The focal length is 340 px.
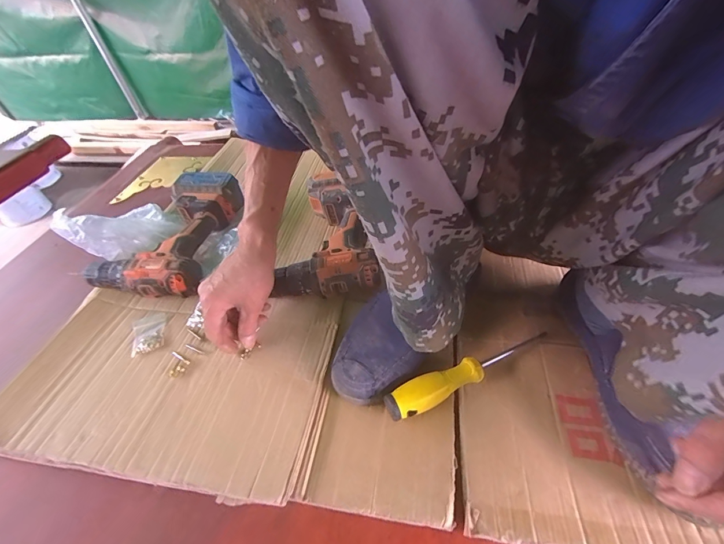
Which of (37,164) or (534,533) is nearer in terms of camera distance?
(534,533)

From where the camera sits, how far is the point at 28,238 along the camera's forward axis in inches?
81.01

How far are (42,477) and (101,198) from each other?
572 mm

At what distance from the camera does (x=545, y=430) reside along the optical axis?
33.7 cm

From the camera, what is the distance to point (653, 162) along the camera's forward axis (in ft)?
0.715

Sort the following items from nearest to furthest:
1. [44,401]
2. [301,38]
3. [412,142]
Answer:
[301,38], [412,142], [44,401]

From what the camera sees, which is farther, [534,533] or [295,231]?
[295,231]

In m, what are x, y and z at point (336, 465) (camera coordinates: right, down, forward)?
(-0.025, 0.189, 0.329)

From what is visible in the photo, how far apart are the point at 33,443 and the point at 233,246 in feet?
1.024

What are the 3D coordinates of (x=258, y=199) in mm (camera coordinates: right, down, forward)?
(-111, -78, 361)

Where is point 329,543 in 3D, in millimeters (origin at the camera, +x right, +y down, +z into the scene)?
(-29, 237, 293)

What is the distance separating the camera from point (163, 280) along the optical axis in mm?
459

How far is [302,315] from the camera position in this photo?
17.90 inches

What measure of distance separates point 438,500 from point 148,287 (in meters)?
0.438

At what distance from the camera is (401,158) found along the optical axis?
0.623 feet

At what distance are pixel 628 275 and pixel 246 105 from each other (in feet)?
1.207

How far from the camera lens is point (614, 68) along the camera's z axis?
14.8cm

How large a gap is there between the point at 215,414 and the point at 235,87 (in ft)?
1.102

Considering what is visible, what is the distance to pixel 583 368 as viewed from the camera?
1.237 feet

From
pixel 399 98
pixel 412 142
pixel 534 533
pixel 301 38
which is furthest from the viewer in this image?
pixel 534 533

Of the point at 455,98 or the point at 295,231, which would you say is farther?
the point at 295,231

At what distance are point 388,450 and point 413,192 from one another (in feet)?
0.844

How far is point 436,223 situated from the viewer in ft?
0.841
